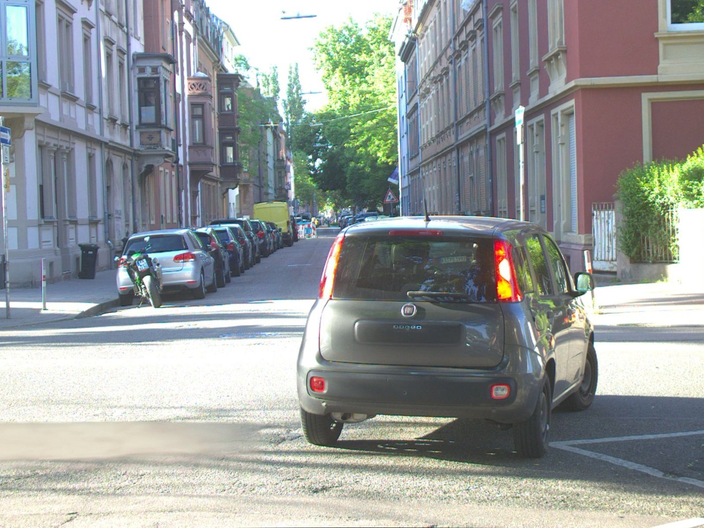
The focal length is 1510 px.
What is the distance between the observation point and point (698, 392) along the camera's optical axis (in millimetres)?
12779

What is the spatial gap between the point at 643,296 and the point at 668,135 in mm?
6381

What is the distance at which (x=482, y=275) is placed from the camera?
9176mm

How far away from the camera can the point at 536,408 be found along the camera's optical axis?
9.11 meters

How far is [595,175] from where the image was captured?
30.5 metres

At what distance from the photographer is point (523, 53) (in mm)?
41495

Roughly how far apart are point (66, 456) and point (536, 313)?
321cm

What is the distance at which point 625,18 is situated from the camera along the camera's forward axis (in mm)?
30059

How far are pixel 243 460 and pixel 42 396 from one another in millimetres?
4330

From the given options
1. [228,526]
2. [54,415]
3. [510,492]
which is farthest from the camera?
[54,415]

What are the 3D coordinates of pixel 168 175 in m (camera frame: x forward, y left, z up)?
(59.20, 7.22, 3.44)

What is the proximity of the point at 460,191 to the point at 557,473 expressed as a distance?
193ft

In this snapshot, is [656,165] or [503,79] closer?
[656,165]

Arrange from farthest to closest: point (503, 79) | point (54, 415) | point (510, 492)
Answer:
point (503, 79) > point (54, 415) > point (510, 492)

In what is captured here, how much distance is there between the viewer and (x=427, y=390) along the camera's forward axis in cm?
917

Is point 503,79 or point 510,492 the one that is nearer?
point 510,492

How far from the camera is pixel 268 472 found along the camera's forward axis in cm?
911

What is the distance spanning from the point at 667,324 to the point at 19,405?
1034 cm

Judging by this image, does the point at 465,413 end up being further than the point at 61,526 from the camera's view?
Yes

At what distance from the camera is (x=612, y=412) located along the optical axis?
38.6 feet

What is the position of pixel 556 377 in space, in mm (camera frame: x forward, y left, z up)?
(9707, -1319, -727)

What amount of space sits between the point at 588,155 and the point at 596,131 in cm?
78

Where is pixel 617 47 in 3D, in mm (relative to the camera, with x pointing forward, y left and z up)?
(30109, -5297, 4295)
